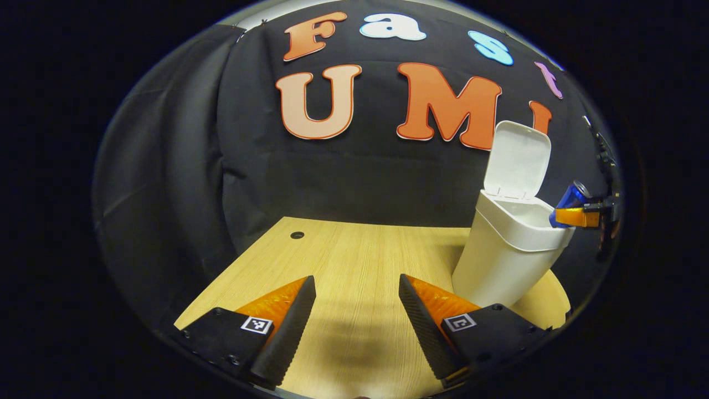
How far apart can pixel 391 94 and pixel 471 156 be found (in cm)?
34.2

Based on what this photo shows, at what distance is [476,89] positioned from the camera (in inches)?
13.61

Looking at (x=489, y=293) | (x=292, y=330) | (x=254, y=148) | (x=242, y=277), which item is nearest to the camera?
(x=292, y=330)

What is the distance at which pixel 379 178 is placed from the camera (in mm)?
568

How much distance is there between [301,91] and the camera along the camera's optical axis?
43.5 centimetres

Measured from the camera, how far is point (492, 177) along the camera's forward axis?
1.001 feet

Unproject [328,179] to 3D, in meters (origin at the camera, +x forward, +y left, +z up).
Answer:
(0.587, 0.089, 0.091)

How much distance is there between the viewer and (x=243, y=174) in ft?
1.809

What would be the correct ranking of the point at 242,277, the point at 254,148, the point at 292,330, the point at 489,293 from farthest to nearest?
the point at 254,148 > the point at 242,277 > the point at 489,293 > the point at 292,330

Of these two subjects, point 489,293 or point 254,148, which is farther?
point 254,148

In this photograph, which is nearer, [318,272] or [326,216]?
[318,272]

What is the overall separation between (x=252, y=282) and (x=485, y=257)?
1.793ft

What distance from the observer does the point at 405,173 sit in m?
0.550

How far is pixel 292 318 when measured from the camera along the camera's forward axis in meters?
0.075

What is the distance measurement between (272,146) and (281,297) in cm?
58.9

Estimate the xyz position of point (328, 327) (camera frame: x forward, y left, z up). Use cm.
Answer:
(27.9, 5.5, -29.1)

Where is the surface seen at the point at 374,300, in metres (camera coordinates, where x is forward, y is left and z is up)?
(0.362, -0.048, -0.261)

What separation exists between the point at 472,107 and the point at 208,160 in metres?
0.891

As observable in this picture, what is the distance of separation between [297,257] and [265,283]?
146mm

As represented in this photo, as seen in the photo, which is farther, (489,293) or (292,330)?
(489,293)

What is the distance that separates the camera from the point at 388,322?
292 mm

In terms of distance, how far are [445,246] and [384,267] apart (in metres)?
0.245

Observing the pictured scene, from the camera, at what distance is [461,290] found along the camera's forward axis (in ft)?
1.028
